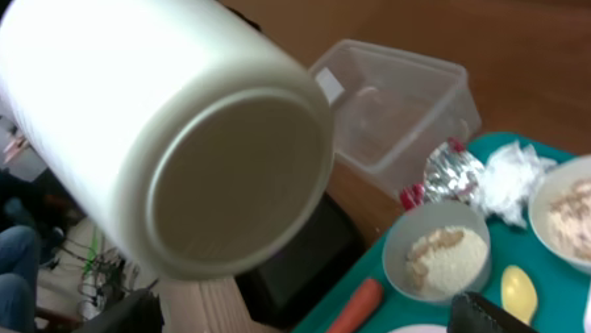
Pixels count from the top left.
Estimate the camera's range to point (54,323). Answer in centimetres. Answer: Approximately 182.9 centimetres
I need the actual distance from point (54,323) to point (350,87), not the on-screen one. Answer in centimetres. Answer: Approximately 172.0 centimetres
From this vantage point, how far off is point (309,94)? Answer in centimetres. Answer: Approximately 9.8 centimetres
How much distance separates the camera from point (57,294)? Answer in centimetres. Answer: Approximately 252.6 centimetres
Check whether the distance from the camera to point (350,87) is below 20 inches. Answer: No
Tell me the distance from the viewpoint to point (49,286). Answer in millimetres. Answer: Approximately 2597 millimetres
